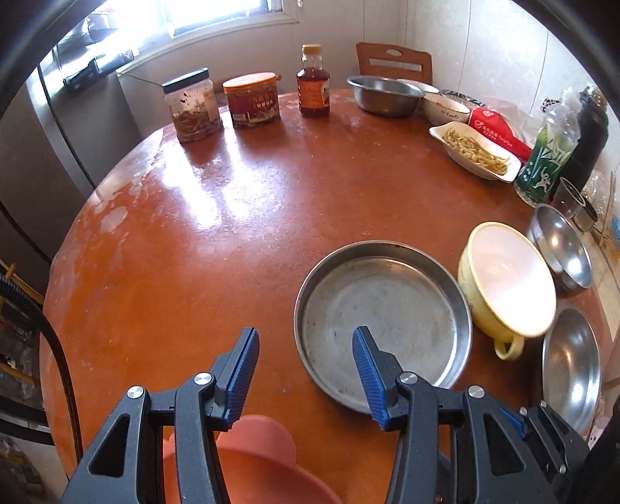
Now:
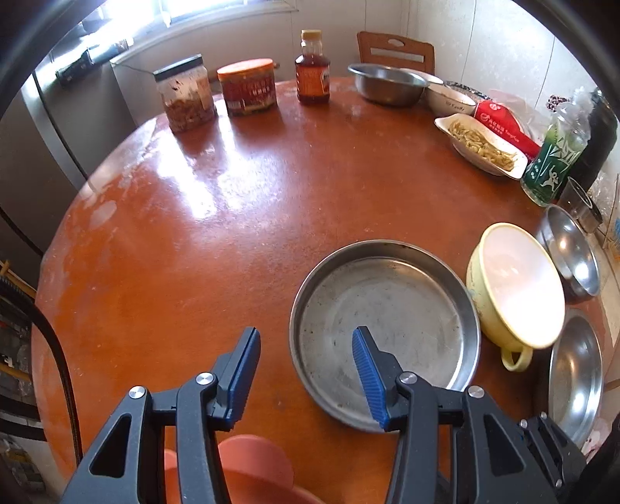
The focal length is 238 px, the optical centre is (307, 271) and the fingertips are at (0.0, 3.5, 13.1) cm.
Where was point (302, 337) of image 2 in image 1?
[305, 329]
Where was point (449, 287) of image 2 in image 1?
[442, 283]
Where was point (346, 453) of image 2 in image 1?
[348, 435]
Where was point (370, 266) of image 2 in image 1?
[367, 265]
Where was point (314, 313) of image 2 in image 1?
[316, 307]
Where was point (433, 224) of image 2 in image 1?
[427, 227]
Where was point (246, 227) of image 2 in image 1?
[253, 231]
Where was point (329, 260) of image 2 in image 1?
[328, 260]
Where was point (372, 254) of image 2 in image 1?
[369, 254]
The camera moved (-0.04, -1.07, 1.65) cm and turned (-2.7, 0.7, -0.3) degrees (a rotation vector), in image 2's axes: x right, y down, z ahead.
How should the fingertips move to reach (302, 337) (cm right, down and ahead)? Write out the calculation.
Match in image 1: (305, 329)
Lens distortion: small
Without the rotation = (305, 329) rotated by (2.7, -0.7, 0.3) degrees = (302, 317)
Disparity in y = 317 - 337 = -20 px
Pixels from centre = 317 - 271 = 46 px
Depth = (focal length * move down - pixels from centre * move ahead) / disparity = (238 * (-1.07) - 46 * 1.65) / (-20) = (-254.66 - 75.9) / (-20) = -330.56 / (-20) = 16.5 cm
Right of the camera: about -0.4 cm
Down from the camera: about 4.8 cm
From the fingertips = (right, down, depth) - fingertips = (-0.4, 4.8, 16.5) - (0.0, 3.5, 13.1) = (-0.4, 1.3, 3.4) cm
Between the fingers? no
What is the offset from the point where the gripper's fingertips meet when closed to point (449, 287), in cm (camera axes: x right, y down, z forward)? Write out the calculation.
Match in image 1: (442, 283)
Lens distortion: large, but it has little effect on this depth
Without the rotation = (442, 283) rotated by (2.7, -0.7, 0.3) degrees = (438, 272)
Disparity in y = 272 - 287 = -15 px
Pixels from centre = 272 - 271 = 1 px
Depth = (focal length * move down - pixels from centre * move ahead) / disparity = (238 * (-1.07) - 1 * 1.65) / (-15) = (-254.66 - 1.65) / (-15) = -256.31 / (-15) = 17.1 cm
Right of the camera: about 11.7 cm
Down from the camera: about 1.3 cm
From the fingertips = (right, down, depth) - fingertips = (11.7, 1.3, 17.1) - (0.0, 3.5, 13.1) = (11.7, -2.2, 4.0) cm
Between the fingers? no
